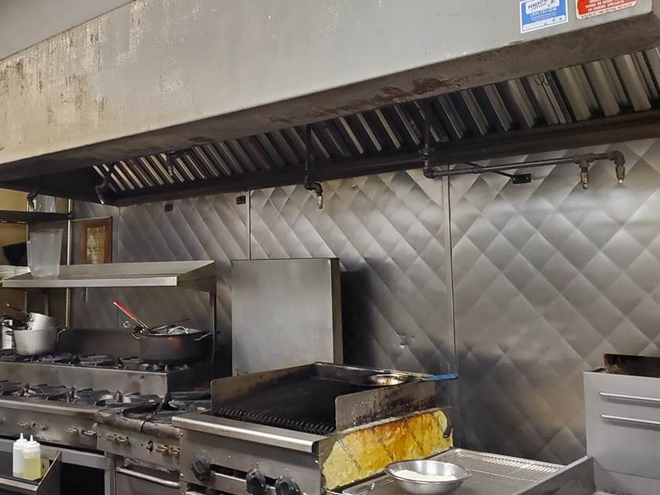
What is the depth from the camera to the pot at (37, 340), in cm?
388.0
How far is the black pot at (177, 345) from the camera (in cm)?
350.0
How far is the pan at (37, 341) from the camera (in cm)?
388.0
